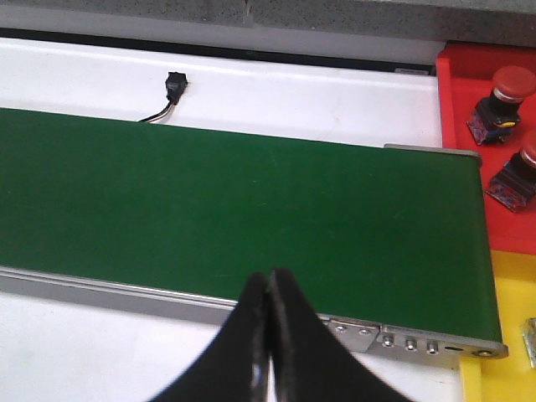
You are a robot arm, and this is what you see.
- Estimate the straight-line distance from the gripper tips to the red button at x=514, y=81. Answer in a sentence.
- The gap from the gripper tips to the red button at x=514, y=81 is around 35.8 centimeters.
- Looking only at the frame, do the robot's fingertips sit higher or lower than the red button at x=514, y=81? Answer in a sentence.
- The robot's fingertips are lower in the frame.
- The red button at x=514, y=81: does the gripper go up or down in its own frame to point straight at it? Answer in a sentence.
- In the end effector's frame, the vertical direction toward the red button at x=514, y=81 is up.
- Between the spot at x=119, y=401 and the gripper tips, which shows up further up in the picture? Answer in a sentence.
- In the picture, the gripper tips appear further up.
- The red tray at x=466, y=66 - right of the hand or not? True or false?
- True
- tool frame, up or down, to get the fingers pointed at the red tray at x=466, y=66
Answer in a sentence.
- In the gripper frame, the vertical direction toward the red tray at x=466, y=66 is up.
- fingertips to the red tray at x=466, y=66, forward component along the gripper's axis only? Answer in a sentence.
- Along where the gripper points, the separation between its tips and the red tray at x=466, y=66 is 38.8 centimeters.
